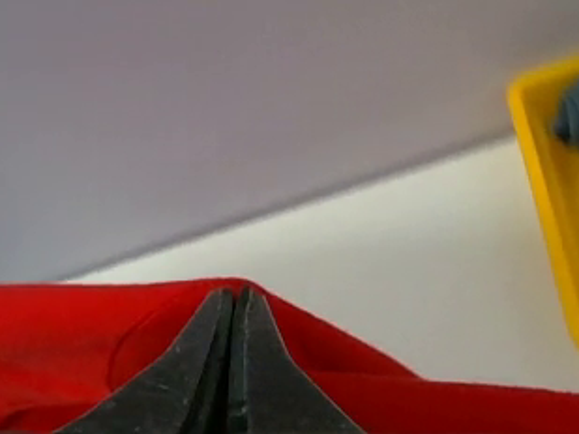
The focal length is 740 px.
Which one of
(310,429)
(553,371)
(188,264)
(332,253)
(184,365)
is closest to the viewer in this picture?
(310,429)

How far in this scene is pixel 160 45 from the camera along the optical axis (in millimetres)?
567

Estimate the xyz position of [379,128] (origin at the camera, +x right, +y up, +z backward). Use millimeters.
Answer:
(80, 80, -665)

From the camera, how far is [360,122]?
0.658m

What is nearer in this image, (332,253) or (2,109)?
(2,109)

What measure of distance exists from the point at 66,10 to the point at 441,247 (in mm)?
364

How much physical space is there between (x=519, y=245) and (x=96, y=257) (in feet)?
1.513

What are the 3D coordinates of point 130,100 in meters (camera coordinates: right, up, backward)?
(-0.134, 0.098, -0.616)

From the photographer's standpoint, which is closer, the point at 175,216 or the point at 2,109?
the point at 2,109

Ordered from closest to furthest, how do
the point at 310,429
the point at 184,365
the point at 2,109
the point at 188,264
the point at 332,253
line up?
the point at 310,429 < the point at 184,365 < the point at 2,109 < the point at 332,253 < the point at 188,264

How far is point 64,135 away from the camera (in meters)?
0.649

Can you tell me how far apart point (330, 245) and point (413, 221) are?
8.2 cm

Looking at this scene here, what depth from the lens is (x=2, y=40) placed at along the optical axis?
1.808 ft

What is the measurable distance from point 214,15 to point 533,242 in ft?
1.029

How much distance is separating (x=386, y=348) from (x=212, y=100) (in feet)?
0.842

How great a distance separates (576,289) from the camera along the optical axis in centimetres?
51.8

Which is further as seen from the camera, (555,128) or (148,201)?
(148,201)

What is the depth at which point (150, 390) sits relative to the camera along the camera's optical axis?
0.302 feet

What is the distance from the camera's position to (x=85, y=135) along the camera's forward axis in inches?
25.63

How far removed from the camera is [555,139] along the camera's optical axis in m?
0.609

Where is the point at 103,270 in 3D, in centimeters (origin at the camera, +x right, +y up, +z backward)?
(-21.3, -6.1, -84.0)

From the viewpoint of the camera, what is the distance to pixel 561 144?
612 mm

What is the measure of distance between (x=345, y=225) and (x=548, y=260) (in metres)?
0.193
